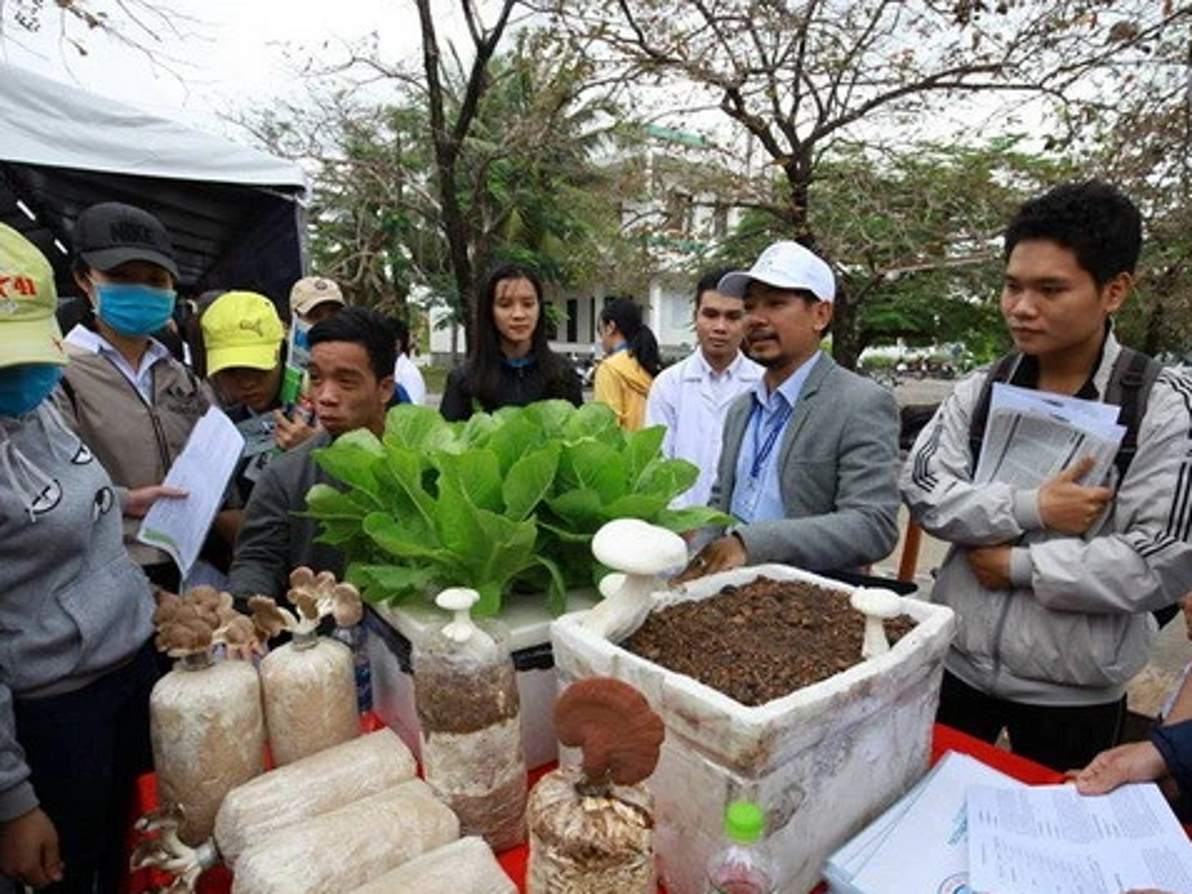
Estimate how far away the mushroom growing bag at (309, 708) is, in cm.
116.9
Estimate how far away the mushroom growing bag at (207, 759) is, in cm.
110.7
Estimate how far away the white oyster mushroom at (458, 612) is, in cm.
101.0
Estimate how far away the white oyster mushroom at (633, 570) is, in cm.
95.8
